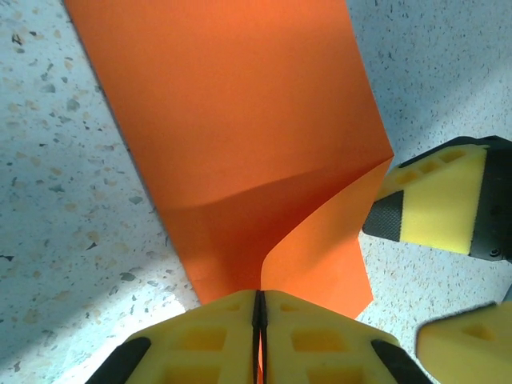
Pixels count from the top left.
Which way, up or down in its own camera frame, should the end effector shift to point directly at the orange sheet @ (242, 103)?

up

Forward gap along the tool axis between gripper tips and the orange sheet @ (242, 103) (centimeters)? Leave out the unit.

6.4

